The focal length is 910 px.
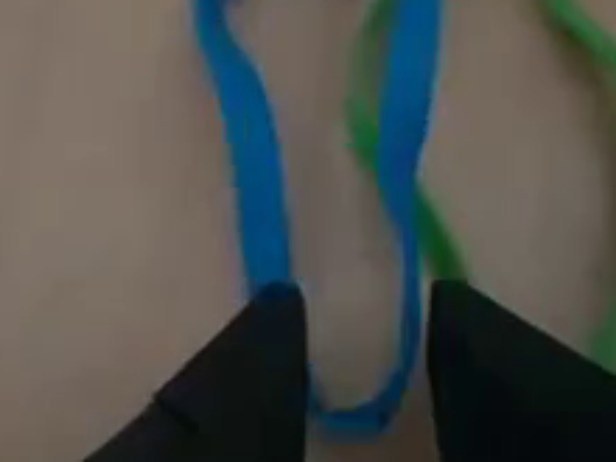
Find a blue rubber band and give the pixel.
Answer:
(317, 155)

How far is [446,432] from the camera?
3.88 inches

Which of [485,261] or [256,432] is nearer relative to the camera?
[256,432]

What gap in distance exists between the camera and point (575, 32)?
128 mm

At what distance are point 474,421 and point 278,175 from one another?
48 millimetres

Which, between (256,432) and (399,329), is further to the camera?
(399,329)

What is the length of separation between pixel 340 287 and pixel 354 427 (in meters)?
0.02

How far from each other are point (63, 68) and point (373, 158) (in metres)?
0.05

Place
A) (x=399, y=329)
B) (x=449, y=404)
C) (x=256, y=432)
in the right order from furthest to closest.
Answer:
(x=399, y=329) → (x=449, y=404) → (x=256, y=432)

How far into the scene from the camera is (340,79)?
0.13 m

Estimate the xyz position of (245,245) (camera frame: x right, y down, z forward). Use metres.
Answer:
(-0.008, 0.002, 0.121)

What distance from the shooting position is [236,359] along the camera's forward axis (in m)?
0.08

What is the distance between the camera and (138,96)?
5.06 inches

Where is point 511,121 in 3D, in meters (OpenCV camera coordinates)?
(0.028, -0.015, 0.126)

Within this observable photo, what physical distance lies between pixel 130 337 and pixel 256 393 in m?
0.05

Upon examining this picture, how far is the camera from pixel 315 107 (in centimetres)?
12.7

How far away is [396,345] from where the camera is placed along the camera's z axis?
118mm

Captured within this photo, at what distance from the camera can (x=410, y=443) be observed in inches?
4.51
